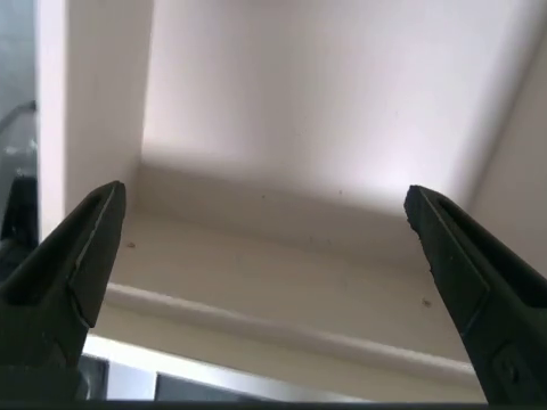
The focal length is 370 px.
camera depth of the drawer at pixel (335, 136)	353 mm
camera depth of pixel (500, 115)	333 mm
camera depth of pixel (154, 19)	330 mm
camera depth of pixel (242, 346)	248 mm
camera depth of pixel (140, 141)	360 mm
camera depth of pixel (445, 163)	353 mm
